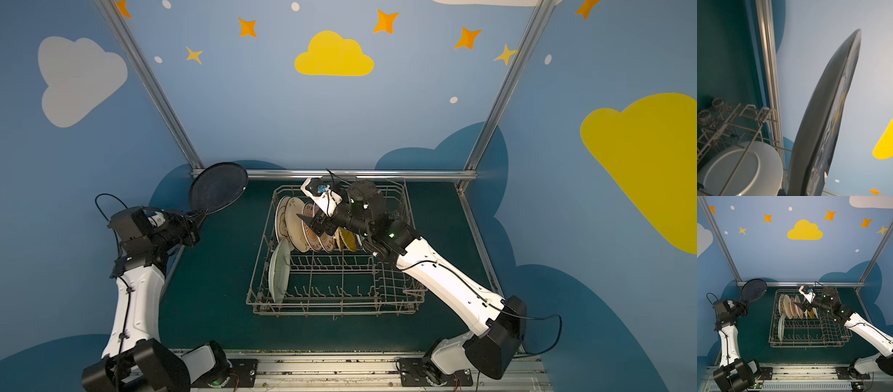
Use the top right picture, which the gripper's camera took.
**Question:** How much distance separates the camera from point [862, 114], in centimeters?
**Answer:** ~53.2 cm.

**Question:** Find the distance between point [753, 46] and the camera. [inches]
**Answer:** ~19.3 in.

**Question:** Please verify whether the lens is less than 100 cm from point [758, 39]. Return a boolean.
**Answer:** True

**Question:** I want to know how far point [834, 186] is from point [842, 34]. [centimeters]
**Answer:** ~82.1 cm.

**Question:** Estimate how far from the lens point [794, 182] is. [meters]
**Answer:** ~0.071 m.

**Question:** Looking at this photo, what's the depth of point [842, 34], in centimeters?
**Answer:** ~40.9 cm.

